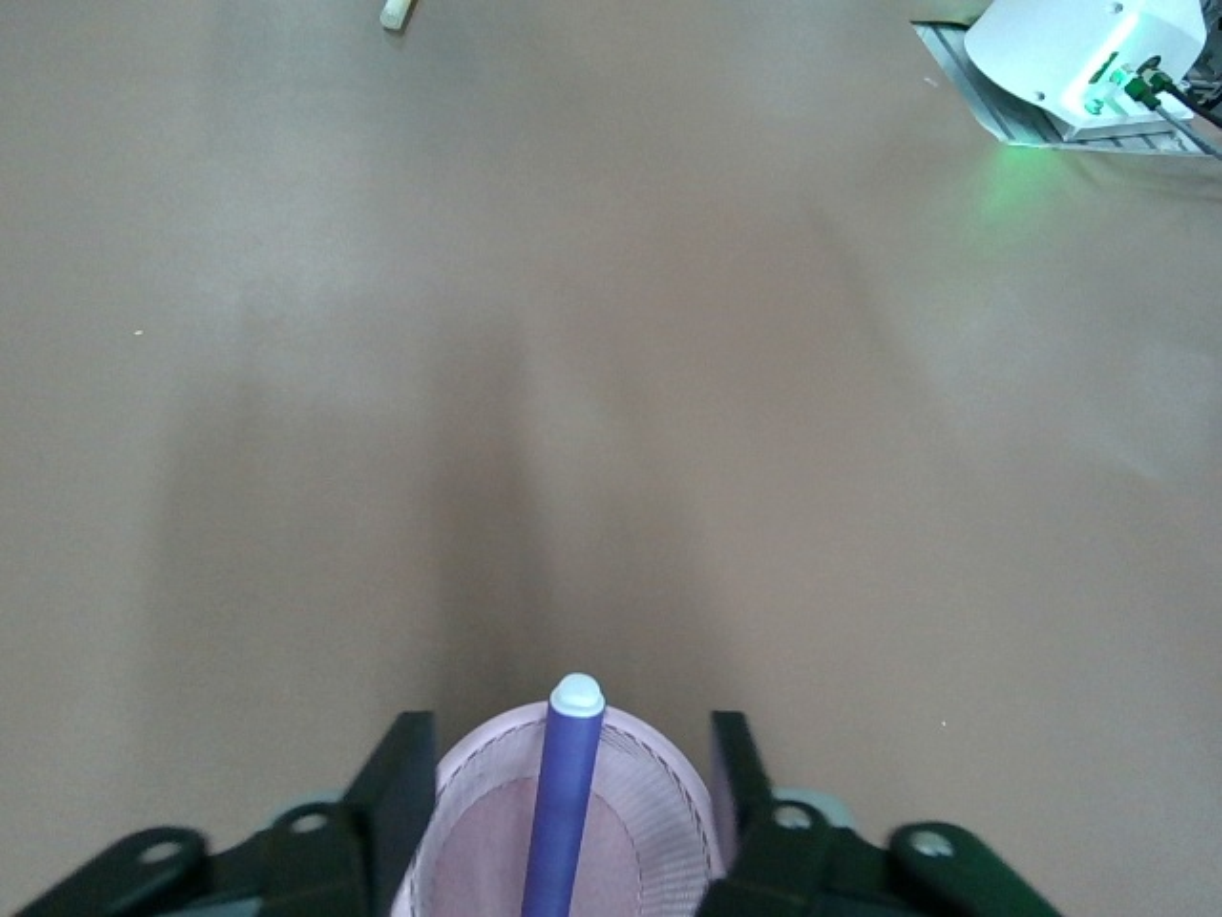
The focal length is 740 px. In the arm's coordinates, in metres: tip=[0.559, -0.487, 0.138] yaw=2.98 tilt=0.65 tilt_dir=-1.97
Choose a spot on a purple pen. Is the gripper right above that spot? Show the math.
Purple pen: at (568, 805)
Spot straight below the gripper: (551, 780)
Offset right in the image ≈ 0.006 m
Offset up in the image ≈ -0.006 m
Image right, in the arm's axes = (cos(yaw), sin(yaw)) = (cos(2.98), sin(2.98)) = (-0.987, 0.161)
Image up, in the arm's axes = (-sin(yaw), cos(yaw)) = (-0.161, -0.987)
Move = offset right × image right + offset up × image up = 0.006 × (-0.987, 0.161) + (-0.006) × (-0.161, -0.987) = (-0.005, 0.007) m
Target = tip + move = (0.559, -0.487) + (-0.005, 0.007) = (0.554, -0.480) m
Distance to move = √((-0.005)² + 0.007²) = 0.009 m
Lined up (within 0.02 m)? 0.009 < 0.02, so yes
